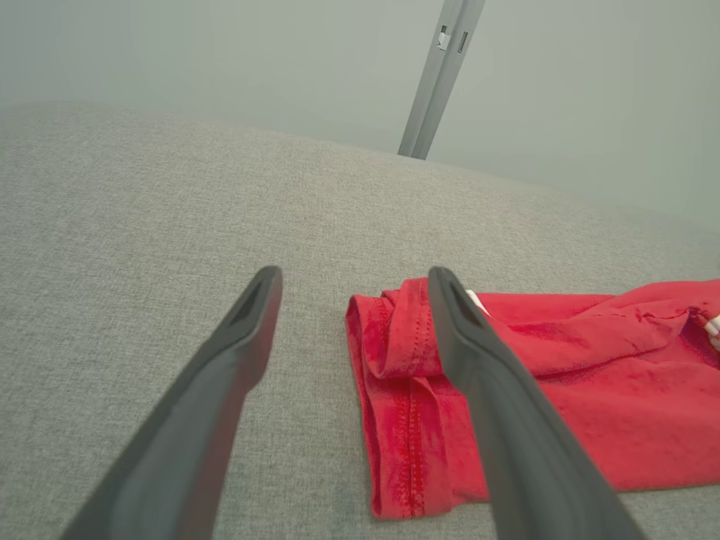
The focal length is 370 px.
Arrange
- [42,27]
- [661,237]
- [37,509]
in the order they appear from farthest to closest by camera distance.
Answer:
1. [42,27]
2. [661,237]
3. [37,509]

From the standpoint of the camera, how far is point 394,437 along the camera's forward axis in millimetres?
156

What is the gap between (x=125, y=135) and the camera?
0.31 meters

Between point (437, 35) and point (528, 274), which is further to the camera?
point (437, 35)

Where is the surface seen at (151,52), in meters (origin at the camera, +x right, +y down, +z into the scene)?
(-0.357, -0.374, 0.597)

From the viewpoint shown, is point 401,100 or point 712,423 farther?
point 401,100

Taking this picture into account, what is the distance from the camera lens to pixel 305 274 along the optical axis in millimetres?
229

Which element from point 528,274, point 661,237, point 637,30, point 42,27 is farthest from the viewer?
point 637,30

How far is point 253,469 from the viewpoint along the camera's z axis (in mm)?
147

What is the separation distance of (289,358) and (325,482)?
58mm

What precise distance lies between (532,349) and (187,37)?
0.70 metres

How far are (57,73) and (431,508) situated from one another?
0.84 m

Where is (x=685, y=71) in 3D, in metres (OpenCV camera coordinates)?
(0.657, -0.401, 0.724)

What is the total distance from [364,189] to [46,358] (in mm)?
253

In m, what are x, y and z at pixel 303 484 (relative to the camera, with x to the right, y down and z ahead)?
(-0.023, 0.087, 0.148)

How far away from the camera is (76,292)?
0.590ft

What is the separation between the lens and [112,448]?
5.46 inches

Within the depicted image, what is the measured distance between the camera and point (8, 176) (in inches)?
9.12

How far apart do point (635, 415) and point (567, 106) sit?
0.76m

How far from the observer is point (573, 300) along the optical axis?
0.830 ft

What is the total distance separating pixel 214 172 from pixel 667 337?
344 mm

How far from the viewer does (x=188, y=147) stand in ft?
1.04

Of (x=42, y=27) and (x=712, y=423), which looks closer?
(x=712, y=423)
